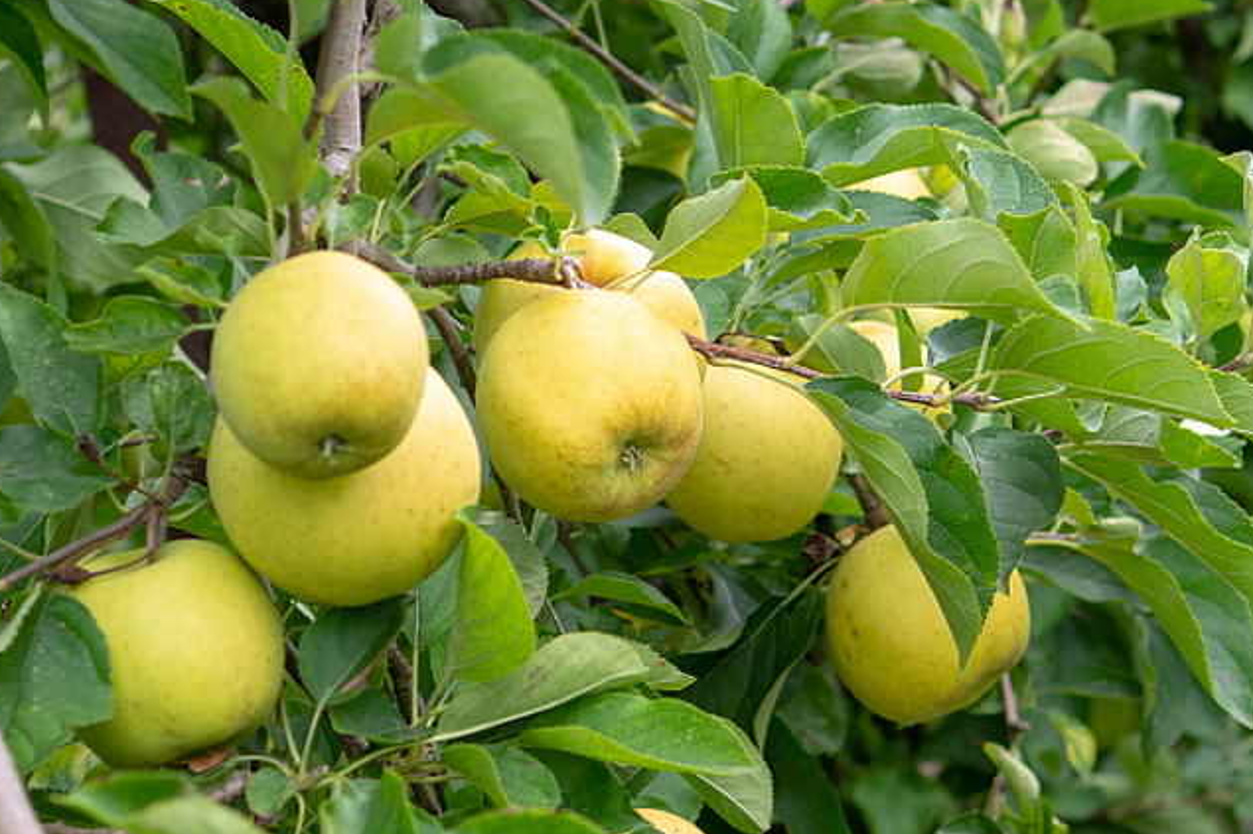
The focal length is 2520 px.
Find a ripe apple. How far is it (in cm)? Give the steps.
Position in the image: (354, 509)
Endpoints: (231, 539), (480, 478)
Apparent span = sqrt((480 - 231)**2 + (539 - 478)**2) = 256 px
Real span ~ 7.3 cm
Depth = focal length * real span / apparent span = 2520 * 7.3 / 256 = 71.9 cm
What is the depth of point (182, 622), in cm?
72.3
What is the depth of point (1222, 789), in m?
1.492
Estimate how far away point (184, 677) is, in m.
0.720
